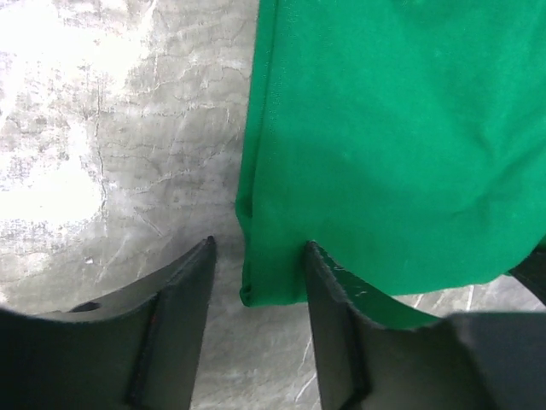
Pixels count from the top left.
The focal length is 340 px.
[request] From this vantage point, how far off is the spot at (x=211, y=328) in cm? Answer in a sentence.
[reply] It's roughly 16.3 centimeters from the lens.
[request] From this vantage point, how far off is the spot at (x=167, y=137) in cm? Answer in a sentence.
[reply] It's roughly 13.5 centimeters from the lens.
[request] From this vantage point, how far off is the spot at (x=118, y=250) in cm? Answer in a sentence.
[reply] It's roughly 13.9 centimeters from the lens.
[request] From this vantage point, how far off is the spot at (x=295, y=202) in cm? Answer in a sentence.
[reply] It's roughly 15.4 centimeters from the lens.
[request] From this vantage point, how far off is the spot at (x=270, y=63) in cm? Answer in a sentence.
[reply] It's roughly 13.9 centimeters from the lens.
[request] From this vantage point, how far off is the spot at (x=31, y=273) in cm? Answer in a sentence.
[reply] It's roughly 13.0 centimeters from the lens.
[request] Give me the range from the camera to the spot at (x=377, y=139). Use cm. Answer in a sentence.
[reply] That's 15.8 centimeters.
